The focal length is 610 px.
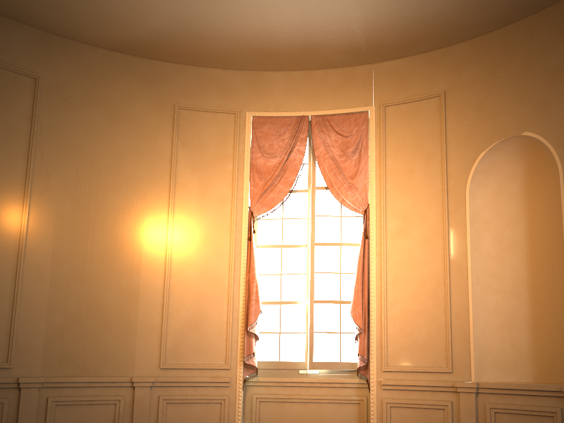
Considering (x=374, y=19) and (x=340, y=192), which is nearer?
(x=374, y=19)

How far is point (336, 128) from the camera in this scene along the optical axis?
21.8ft

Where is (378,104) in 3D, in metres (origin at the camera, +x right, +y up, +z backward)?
(1.04, 1.15, -6.55)

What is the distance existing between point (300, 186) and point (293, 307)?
1.35 metres

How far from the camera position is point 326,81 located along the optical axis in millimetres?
6821

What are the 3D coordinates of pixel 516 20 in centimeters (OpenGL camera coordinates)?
(223, 181, -575)

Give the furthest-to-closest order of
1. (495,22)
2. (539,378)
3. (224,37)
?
1. (224,37)
2. (495,22)
3. (539,378)

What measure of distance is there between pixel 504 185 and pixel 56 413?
4.80 m

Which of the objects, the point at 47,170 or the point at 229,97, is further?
the point at 229,97

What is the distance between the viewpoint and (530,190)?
5.80m

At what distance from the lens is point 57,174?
612 cm

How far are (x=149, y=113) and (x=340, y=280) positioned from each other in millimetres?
2711

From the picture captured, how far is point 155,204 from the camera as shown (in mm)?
6457

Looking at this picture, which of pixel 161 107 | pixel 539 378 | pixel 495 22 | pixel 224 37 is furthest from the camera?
pixel 161 107

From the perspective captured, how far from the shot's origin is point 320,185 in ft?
21.9

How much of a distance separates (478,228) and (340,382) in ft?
6.88

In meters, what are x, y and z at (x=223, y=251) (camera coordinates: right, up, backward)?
(-0.62, -0.43, -6.46)

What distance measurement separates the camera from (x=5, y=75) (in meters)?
6.01

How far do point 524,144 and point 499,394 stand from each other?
233 cm

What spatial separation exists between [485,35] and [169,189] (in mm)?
3576

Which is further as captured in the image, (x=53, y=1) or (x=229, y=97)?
(x=229, y=97)

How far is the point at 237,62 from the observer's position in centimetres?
681

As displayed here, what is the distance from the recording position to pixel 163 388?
605 centimetres
